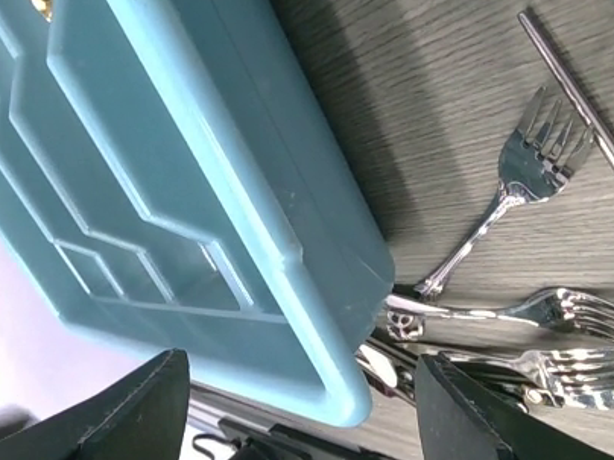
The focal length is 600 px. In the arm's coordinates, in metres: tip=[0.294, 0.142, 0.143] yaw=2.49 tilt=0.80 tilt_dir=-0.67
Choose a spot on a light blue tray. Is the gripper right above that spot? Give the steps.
Light blue tray: pixel (142, 138)
Spot straight below the gripper: (563, 149)
Offset right in the image ≈ -0.176 m
Offset up in the image ≈ -0.053 m
Image right, in the arm's axes = (cos(yaw), sin(yaw)) = (cos(2.49), sin(2.49)) = (-0.795, 0.606)
Image up, in the arm's axes = (-sin(yaw), cos(yaw)) = (-0.606, -0.795)
Move = offset right · image right + offset up · image up = -0.176 · (-0.795, 0.606) + (-0.053) · (-0.606, -0.795) = (0.172, -0.065) m
Goal = tip + move = (0.294, 0.142) + (0.172, -0.065) = (0.466, 0.077) m
Length of the move = √(0.172² + (-0.065)²) = 0.184 m
Lined up (within 0.02 m)? 0.184 ≥ 0.02, so no
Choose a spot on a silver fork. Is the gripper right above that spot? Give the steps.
Silver fork: pixel (567, 310)
Spot straight below the gripper: (563, 149)
Offset right in the image ≈ 0.027 m
Offset up in the image ≈ -0.068 m
Image right, in the arm's axes = (cos(yaw), sin(yaw)) = (cos(2.49), sin(2.49)) = (-0.795, 0.606)
Image up, in the arm's axes = (-sin(yaw), cos(yaw)) = (-0.606, -0.795)
Move = offset right · image right + offset up · image up = 0.027 · (-0.795, 0.606) + (-0.068) · (-0.606, -0.795) = (0.020, 0.070) m
Goal = tip + move = (0.294, 0.142) + (0.020, 0.070) = (0.314, 0.212) m
Length of the move = √(0.020² + 0.070²) = 0.073 m
Lined up (within 0.02 m)? 0.073 ≥ 0.02, so no
